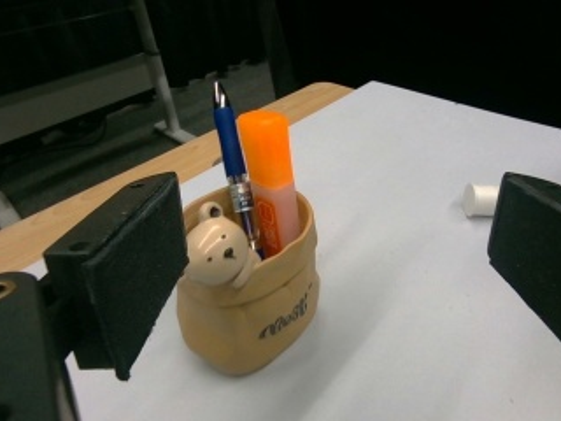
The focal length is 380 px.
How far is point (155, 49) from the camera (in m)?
1.558
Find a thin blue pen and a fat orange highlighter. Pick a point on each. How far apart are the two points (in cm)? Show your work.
Thin blue pen: pixel (237, 174), depth ≈ 21.1 cm
Fat orange highlighter: pixel (262, 125), depth ≈ 18.3 cm
Offset across the image ≈ 2.7 cm
Depth offset = 21.1 - 18.3 = 2.8 cm
Distance = √(offset across the image² + depth offset²) = √(2.7² + 2.8²) = 3.9 cm
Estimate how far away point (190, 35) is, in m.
2.128
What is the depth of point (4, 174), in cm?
162.9
